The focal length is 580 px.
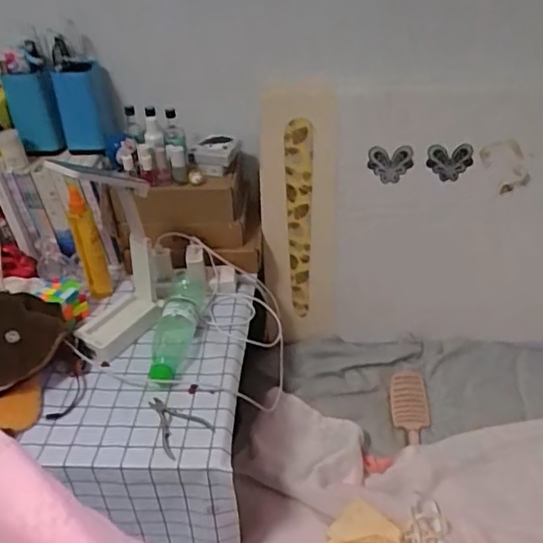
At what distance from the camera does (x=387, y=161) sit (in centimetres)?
103.3

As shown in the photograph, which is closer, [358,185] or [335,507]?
[335,507]

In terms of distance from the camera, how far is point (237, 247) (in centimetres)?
110.1

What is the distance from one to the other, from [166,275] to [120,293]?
87 mm

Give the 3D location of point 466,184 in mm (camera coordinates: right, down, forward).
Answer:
(360, -161, 1073)

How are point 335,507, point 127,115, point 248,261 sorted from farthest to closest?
point 248,261 → point 127,115 → point 335,507

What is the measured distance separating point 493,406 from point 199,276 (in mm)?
601

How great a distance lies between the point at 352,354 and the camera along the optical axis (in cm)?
118.7

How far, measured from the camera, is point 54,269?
105.5 centimetres

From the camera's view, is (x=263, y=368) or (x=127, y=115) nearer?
(x=127, y=115)

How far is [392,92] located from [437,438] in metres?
0.631

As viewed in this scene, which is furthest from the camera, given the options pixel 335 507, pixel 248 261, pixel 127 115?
pixel 248 261

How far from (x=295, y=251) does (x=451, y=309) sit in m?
0.408

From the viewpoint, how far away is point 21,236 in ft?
3.431

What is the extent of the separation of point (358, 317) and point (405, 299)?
0.364 feet

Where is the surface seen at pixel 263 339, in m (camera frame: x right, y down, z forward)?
(-0.014, 0.115, 0.983)

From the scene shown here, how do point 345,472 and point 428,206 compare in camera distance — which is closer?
point 345,472

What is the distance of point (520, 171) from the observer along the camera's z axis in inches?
41.44

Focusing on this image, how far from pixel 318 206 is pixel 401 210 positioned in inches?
6.40

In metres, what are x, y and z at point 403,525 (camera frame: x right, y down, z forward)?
(0.205, 0.394, 0.899)

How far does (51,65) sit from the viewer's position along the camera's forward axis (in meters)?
1.006

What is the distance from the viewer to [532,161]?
41.19 inches

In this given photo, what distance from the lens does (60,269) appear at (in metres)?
1.064
